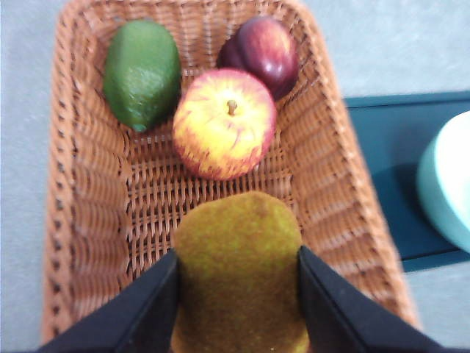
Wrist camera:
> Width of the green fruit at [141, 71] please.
5.3 cm
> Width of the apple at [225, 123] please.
6.5 cm
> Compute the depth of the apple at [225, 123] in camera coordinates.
20.6 cm
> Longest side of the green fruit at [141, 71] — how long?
8.1 cm
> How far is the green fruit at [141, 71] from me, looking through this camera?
22.9 cm
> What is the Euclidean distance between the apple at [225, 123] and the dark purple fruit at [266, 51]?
7.1 cm
